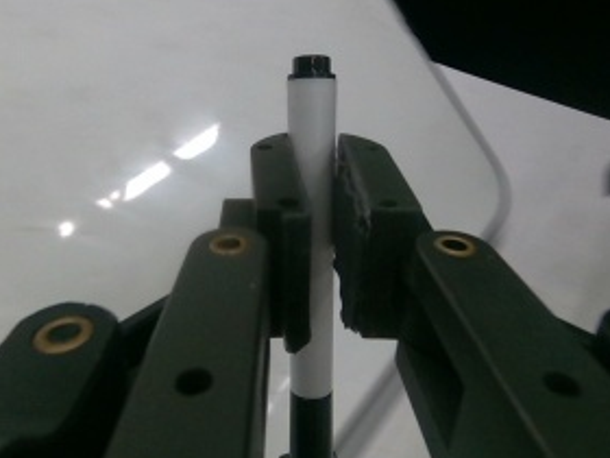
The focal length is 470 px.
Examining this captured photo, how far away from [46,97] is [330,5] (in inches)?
6.95

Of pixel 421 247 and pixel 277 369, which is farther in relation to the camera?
pixel 277 369

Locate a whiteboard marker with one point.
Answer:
(319, 221)

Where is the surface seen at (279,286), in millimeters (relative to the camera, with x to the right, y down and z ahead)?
(-5, 10, 86)

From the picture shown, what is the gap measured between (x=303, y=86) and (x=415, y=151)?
0.201 meters

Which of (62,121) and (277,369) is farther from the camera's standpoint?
(277,369)

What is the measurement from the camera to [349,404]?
0.728 feet

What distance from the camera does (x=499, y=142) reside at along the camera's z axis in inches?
17.28

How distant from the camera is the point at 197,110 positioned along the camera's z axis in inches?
8.55

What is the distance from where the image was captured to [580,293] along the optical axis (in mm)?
319

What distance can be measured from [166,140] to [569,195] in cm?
32.9

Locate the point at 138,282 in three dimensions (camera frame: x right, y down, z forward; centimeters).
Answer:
(-6.6, 2.1, 18.5)

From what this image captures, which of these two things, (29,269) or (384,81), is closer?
(29,269)

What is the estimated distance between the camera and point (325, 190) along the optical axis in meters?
0.107

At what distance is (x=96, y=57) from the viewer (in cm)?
19.6

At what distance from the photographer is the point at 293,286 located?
0.087m

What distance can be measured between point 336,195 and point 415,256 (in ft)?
0.104

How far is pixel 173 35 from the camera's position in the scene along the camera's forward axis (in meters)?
0.219
